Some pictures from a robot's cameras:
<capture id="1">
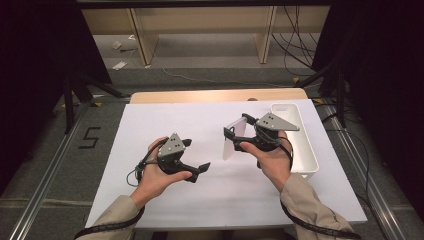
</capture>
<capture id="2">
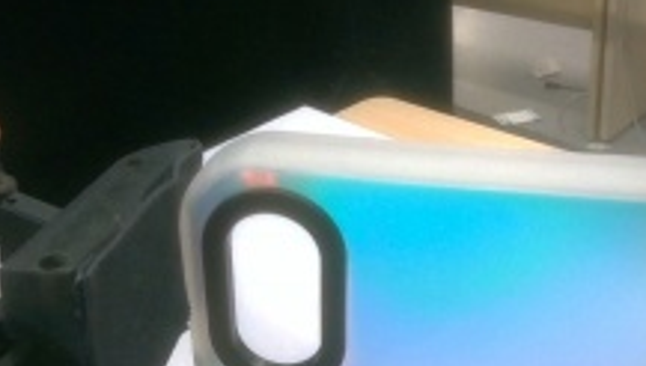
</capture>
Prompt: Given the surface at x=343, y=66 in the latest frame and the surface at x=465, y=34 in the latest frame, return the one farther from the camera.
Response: the surface at x=465, y=34 in the latest frame

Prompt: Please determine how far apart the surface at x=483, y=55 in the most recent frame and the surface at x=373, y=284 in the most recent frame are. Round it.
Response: 2.54 meters

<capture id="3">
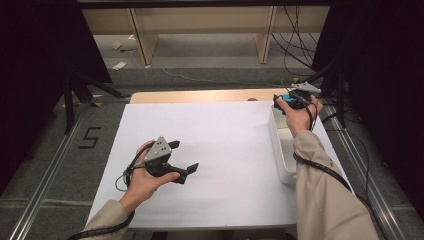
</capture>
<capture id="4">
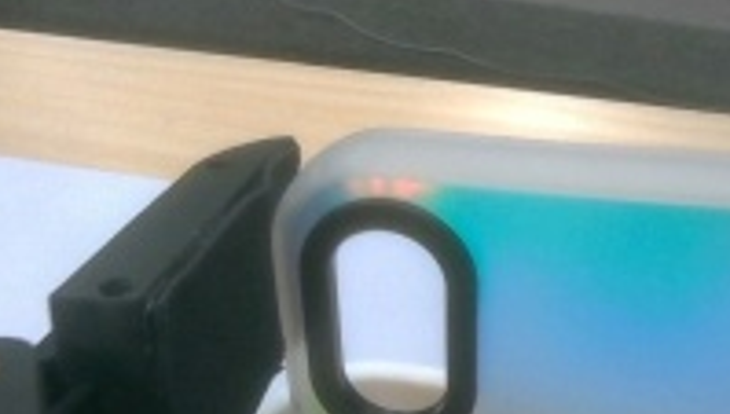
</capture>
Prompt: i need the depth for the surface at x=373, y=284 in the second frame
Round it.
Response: 0.08 meters

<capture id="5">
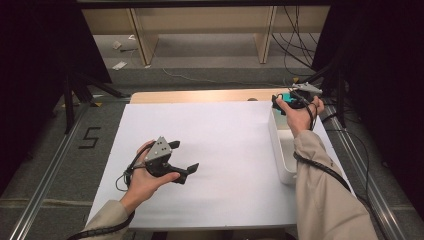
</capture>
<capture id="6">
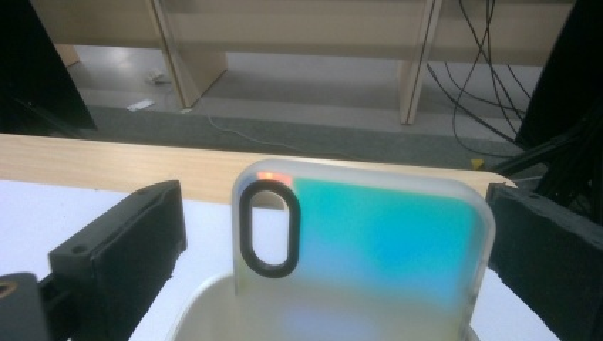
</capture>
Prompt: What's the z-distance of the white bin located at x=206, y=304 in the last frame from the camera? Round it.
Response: 0.11 meters

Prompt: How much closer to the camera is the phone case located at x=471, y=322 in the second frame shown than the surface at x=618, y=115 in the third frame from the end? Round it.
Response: 0.23 meters

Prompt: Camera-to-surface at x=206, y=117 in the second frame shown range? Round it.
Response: 1.42 meters

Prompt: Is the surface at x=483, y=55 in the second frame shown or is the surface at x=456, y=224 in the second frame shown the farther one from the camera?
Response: the surface at x=483, y=55 in the second frame shown

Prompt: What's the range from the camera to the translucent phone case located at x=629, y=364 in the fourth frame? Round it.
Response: 0.08 meters

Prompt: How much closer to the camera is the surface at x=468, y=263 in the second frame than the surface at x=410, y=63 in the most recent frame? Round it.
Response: 1.37 meters

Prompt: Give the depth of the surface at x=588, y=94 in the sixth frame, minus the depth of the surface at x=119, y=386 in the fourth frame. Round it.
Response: 0.82 meters

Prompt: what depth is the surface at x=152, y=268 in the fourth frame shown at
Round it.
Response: 0.08 meters

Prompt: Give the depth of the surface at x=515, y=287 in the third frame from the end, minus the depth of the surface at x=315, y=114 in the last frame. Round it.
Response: -1.55 meters

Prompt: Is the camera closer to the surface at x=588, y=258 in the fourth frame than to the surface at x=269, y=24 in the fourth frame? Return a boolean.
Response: true

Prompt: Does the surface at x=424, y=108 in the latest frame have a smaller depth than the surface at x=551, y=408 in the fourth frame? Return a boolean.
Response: false

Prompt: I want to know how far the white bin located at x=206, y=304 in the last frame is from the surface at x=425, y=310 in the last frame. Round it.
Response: 0.07 meters

